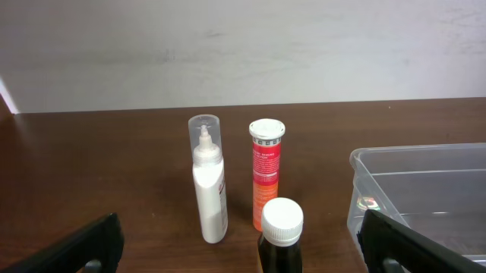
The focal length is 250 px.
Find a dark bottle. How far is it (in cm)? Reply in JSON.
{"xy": [282, 215], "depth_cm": 17.5}
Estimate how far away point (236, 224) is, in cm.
30.9
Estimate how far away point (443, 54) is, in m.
0.577
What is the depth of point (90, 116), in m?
0.595
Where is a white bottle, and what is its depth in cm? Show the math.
Position in the image: (208, 167)
Edges: (195, 185), (224, 183)
Size in the image = sqrt((224 - 195)**2 + (185 - 183)**2) = 29 px
Real size ~ 2.8 cm
Distance = focal length * real size / size in the image = 250 * 2.8 / 29 = 24.1 cm
